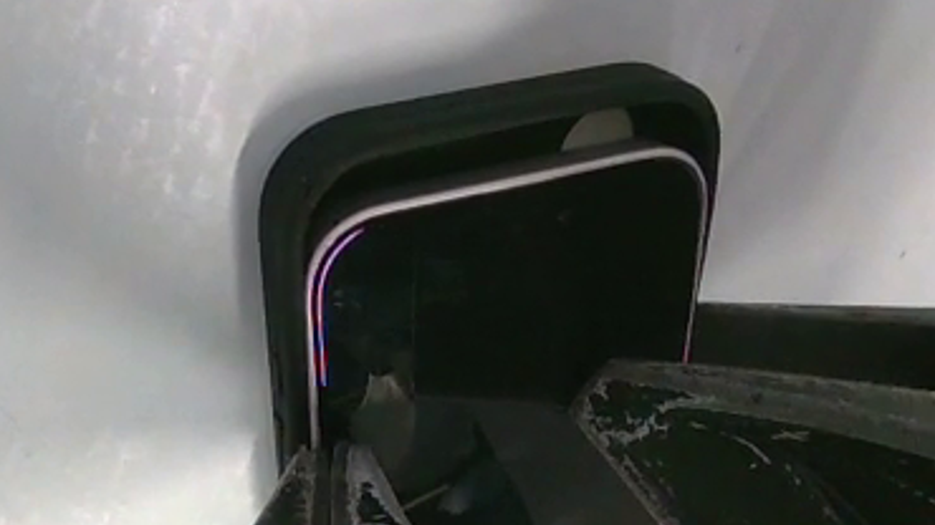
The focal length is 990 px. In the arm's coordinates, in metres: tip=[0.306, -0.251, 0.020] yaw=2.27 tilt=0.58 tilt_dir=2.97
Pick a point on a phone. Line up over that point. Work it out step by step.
Phone: pixel (511, 283)
Where the gripper would land: (289, 422)
Offset right in the image ~ 0.034 m
Offset up in the image ~ 0.022 m
Image right, in the arm's axes = (cos(yaw), sin(yaw)) = (cos(2.27), sin(2.27)) = (-0.644, 0.765)
Image up, in the arm's axes = (-sin(yaw), cos(yaw)) = (-0.765, -0.644)
Move = offset right * image right + offset up * image up = 0.034 * (-0.644, 0.765) + 0.022 * (-0.765, -0.644) = (-0.039, 0.012) m
New position = tip + move = (0.306, -0.251) + (-0.039, 0.012) = (0.267, -0.239) m
Length of the move = sqrt((-0.039)**2 + 0.012**2) = 0.041 m
Lined up already (within 0.02 m)? 0.041 >= 0.02, so no
